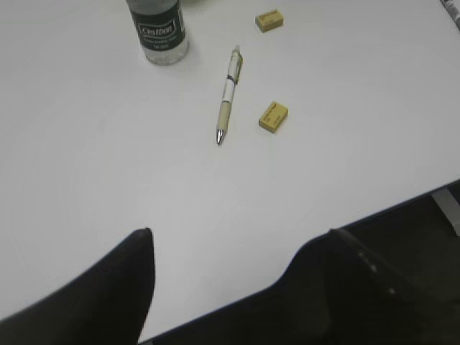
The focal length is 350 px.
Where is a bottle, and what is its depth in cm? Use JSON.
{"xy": [159, 19], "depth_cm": 38.3}
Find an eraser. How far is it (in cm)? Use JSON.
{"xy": [272, 118], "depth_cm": 37.7}
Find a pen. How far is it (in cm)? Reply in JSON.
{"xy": [237, 59], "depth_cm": 43.1}
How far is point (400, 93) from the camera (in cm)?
39.8
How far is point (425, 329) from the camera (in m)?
0.065
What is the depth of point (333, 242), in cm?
10.8
